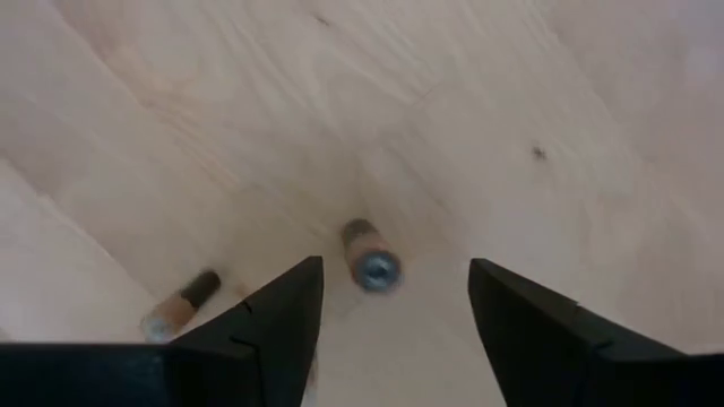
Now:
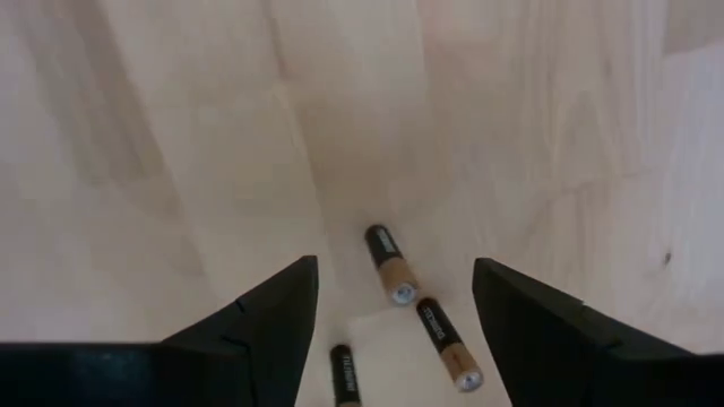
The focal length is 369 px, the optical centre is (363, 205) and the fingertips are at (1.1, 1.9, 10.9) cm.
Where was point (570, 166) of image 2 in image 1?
[356, 123]
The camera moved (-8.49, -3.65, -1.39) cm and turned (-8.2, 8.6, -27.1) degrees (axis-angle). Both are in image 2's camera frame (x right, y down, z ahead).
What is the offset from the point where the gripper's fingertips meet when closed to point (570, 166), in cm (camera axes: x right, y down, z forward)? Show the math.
In image 1: (356, 123)
Lens distortion: small
With the camera's turn undone = (356, 123) rotated by (8.2, -8.6, 27.1) degrees = (354, 60)
Shift in x = 354 - 570 = -216 px
Pixels from centre = 354 - 363 = -9 px
Depth = (focal length * move right - pixels from centre * move ahead) / shift = (369 * (-8.49) - (-9) * (-1.39)) / (-216) = (-3132.81 - 12.51) / (-216) = -3145.32 / (-216) = 14.6 cm
Right of the camera = (x - centre x) * depth / focal length = (570 - 363) * 14.6 / 369 = 8.2 cm
Down from the camera = (y - centre y) * depth / focal length = (166 - 205) * 14.6 / 369 = -1.5 cm
From the fingertips = (right, down, depth) - fingertips = (8.2, -1.5, 14.6) - (1.1, 1.9, 10.9) = (7.1, -3.4, 3.7) cm
Would closing now pinch that exact spot? no
